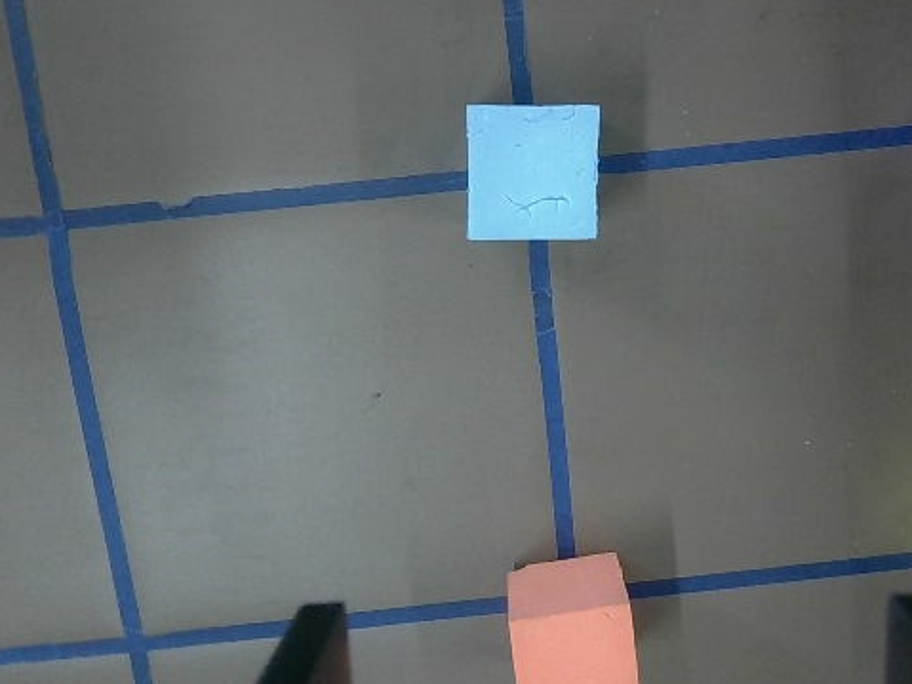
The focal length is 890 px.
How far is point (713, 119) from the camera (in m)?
0.443
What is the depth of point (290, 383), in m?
0.459
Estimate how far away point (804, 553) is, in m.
0.487
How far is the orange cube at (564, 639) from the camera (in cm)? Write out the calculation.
Physical size ≈ 5.8 cm
Edge pixels: (513, 646), (632, 631)
Size in the image = √((632 − 513)² + (646 − 631)²) = 120 px
Depth = focal length × physical size ÷ size in the image = 890 × 5.8 ÷ 120 = 43.0 cm
